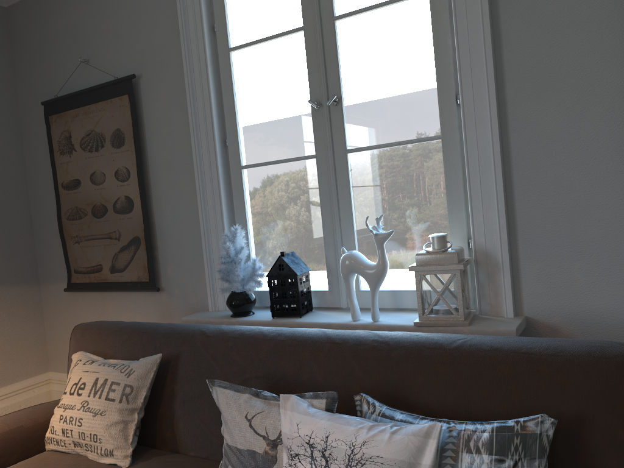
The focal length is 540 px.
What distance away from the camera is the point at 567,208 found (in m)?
1.84

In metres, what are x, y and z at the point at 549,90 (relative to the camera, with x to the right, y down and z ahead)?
(0.81, -0.48, 1.84)

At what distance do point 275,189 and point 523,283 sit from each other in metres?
1.15

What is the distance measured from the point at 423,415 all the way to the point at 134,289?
1912 millimetres

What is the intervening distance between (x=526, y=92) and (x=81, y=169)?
237 cm

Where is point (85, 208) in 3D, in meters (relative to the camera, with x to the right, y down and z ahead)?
(-1.29, -0.13, 3.07)

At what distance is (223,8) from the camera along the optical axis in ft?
8.38

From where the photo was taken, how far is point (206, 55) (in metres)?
2.57

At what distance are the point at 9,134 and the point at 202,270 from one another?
164 cm

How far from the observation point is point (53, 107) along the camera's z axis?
3132 mm

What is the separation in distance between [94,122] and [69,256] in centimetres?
82

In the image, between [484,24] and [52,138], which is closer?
[484,24]

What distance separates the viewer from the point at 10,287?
129 inches

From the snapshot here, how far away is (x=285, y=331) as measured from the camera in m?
1.84

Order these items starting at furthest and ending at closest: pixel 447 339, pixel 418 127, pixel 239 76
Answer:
pixel 239 76 > pixel 418 127 > pixel 447 339

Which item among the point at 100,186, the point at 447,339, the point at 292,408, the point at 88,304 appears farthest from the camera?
the point at 88,304

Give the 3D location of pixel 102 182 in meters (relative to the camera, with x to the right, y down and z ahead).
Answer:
(-1.15, -0.26, 2.98)

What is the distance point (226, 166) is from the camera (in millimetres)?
2637

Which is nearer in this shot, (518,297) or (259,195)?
(518,297)

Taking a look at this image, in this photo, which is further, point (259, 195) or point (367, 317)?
point (259, 195)

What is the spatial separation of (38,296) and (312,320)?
212 centimetres

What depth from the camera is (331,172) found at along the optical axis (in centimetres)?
233

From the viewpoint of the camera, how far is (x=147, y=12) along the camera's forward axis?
2.75 meters
